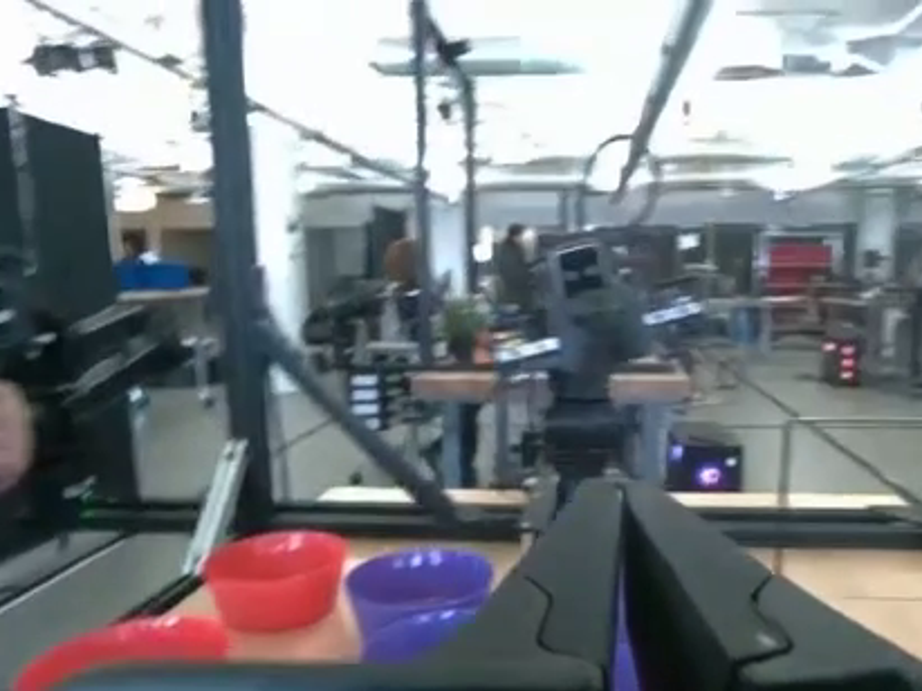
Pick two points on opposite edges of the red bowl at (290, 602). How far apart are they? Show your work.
Real size ≈ 12.0 cm
Edges: (207, 582), (339, 582)
Apparent size = 339 − 207 = 132 px
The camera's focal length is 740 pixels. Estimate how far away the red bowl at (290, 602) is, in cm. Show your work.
Distance = focal length × real size / apparent size = 740 × 12.0 / 132 = 67.3 cm
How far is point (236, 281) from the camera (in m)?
0.896
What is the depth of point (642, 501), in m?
0.099
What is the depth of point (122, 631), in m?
0.583
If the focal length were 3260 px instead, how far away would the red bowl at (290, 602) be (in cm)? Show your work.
Distance = focal length × real size / apparent size = 3260 × 12.0 / 132 = 296.4 cm
